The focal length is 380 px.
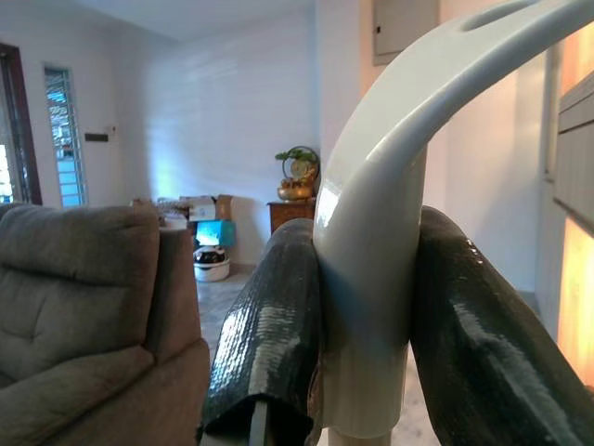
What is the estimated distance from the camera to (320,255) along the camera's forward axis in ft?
0.239

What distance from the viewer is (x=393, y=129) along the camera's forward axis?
2.43 inches

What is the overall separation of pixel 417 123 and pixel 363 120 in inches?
0.53

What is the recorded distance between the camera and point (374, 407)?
89mm

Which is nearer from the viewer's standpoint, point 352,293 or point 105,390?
point 352,293

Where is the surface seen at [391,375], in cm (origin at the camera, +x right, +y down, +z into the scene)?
(2.1, 3.6, 8.5)

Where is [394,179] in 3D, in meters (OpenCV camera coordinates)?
(0.016, -0.006, 0.063)

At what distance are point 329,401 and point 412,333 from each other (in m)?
0.029

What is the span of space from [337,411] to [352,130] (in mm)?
66

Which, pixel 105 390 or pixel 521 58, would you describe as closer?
pixel 521 58

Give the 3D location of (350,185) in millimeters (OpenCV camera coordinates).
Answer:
(9, -6, 66)

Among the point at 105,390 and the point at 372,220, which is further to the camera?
the point at 105,390

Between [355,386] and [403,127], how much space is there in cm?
5.8

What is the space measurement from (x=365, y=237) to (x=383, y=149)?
0.016 meters

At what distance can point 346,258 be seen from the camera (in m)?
0.070

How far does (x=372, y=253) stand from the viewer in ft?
0.224

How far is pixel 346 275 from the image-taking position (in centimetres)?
7.1

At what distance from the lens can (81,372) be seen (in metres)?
0.950

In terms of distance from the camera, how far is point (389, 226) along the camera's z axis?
0.218 feet

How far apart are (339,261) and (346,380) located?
0.105 feet

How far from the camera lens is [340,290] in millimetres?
73
